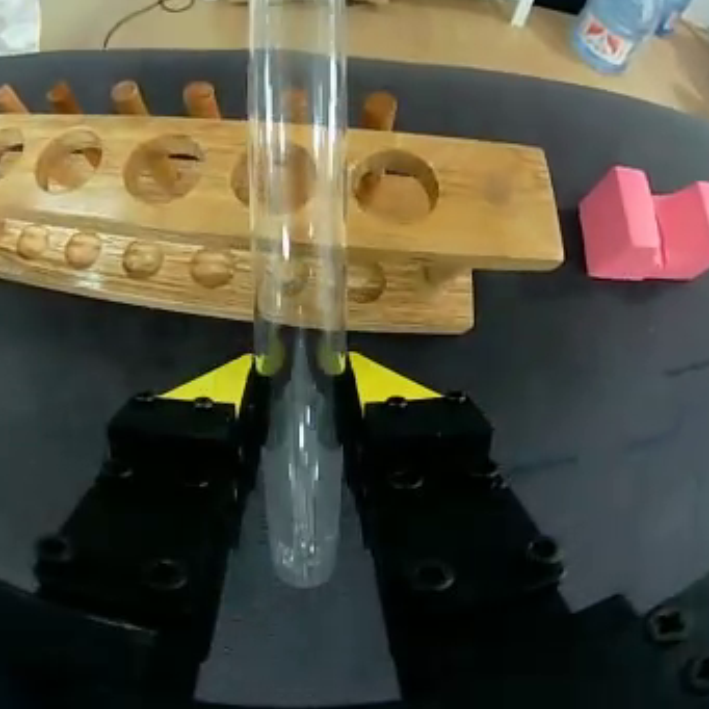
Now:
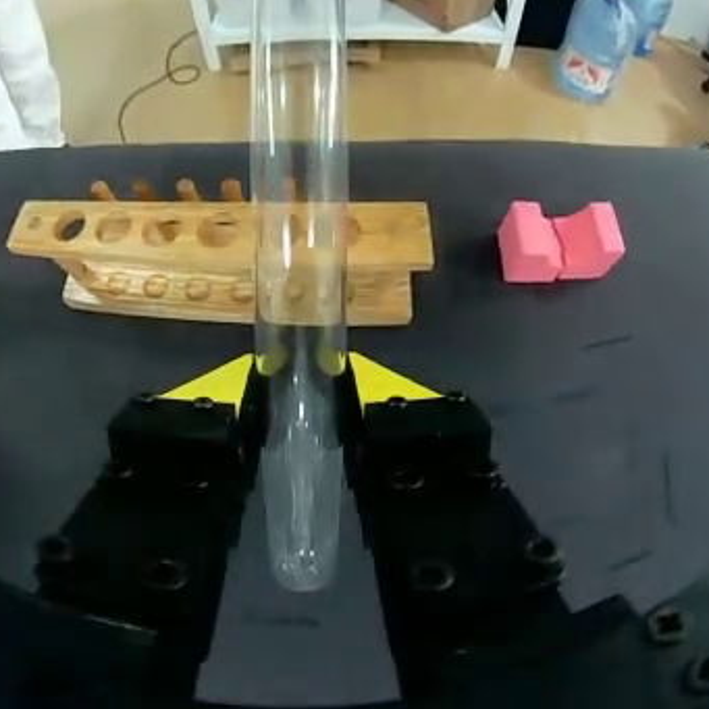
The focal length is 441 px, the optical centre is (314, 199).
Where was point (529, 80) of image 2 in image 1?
[544, 40]
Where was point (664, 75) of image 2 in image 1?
[680, 59]
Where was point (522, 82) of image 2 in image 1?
[538, 42]
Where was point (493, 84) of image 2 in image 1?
[507, 40]
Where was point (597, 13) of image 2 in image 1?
out of view
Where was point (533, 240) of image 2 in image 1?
[637, 223]
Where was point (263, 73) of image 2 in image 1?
moved
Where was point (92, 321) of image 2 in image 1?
out of view
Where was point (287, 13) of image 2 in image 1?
moved
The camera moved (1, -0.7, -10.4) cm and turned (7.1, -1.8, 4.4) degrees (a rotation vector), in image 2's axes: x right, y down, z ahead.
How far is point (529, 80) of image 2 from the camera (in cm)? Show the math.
Same point in image 1: (544, 40)
Lens distortion: too large to triangulate
Depth: about 152.1 cm
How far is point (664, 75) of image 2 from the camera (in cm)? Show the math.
Same point in image 1: (680, 59)
Lens distortion: too large to triangulate
Depth: about 154.8 cm
